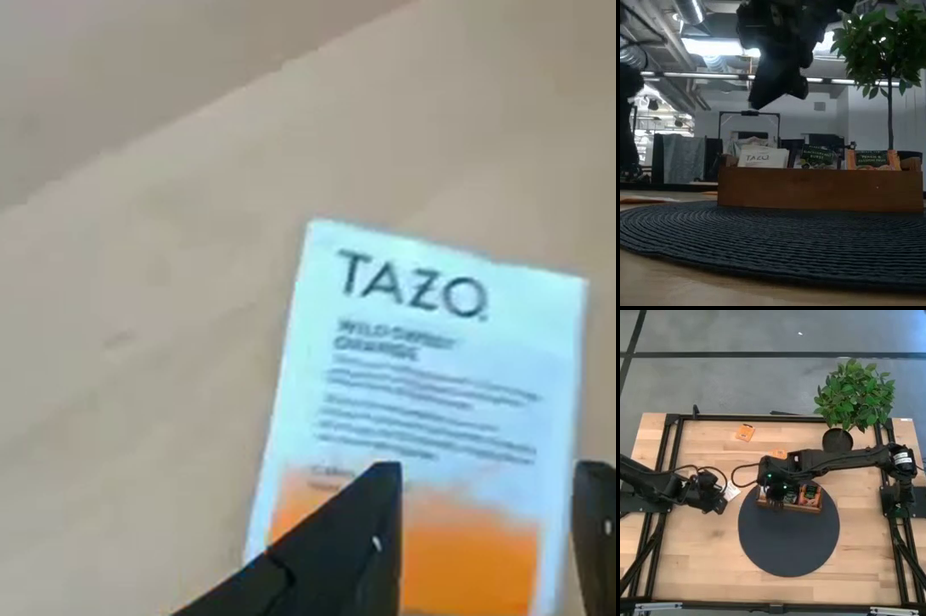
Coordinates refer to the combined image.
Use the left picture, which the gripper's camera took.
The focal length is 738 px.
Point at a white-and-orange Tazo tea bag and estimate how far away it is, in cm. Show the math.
Position in the image: (425, 455)
Edge pixels: (404, 560), (463, 250)
Size in the image = √((463 − 404)² + (560 − 250)²) = 316 px
Real size ≈ 7.2 cm
Depth = focal length × real size ÷ size in the image = 738 × 7.2 ÷ 316 = 16.8 cm
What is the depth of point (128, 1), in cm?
17.3
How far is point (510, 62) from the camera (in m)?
0.19
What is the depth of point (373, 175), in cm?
17.4
